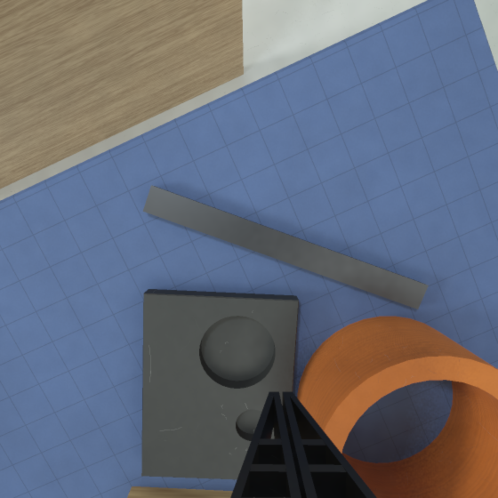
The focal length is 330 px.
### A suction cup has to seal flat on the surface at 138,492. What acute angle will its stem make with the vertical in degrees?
90 deg

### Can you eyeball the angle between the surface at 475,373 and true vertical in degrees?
90 deg

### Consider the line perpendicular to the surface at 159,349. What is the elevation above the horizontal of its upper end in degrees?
90 deg

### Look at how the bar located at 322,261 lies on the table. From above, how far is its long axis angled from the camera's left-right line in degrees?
20 deg

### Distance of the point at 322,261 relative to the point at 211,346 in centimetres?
7.3 centimeters

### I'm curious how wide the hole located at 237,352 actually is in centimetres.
3.9 centimeters

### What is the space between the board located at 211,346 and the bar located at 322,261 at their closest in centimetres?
1.5 centimeters

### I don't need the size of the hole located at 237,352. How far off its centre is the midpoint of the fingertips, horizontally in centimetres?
2.0 centimeters

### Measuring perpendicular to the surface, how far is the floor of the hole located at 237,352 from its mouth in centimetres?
0.8 centimeters

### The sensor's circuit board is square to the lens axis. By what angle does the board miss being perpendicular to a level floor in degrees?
83 deg

